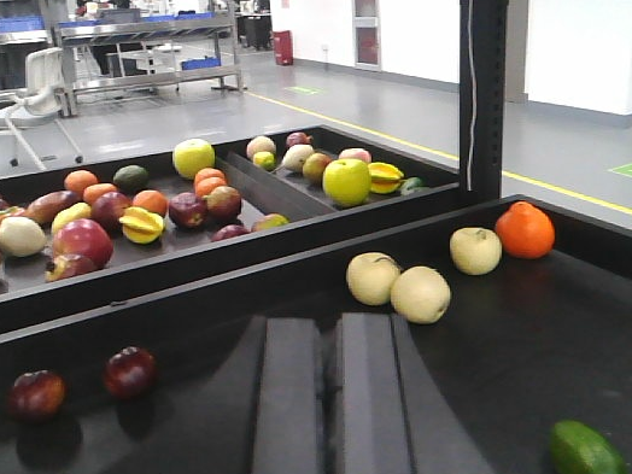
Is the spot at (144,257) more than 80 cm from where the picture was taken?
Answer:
yes
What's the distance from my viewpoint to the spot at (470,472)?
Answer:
about 7.9 cm
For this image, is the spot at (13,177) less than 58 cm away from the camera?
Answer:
no
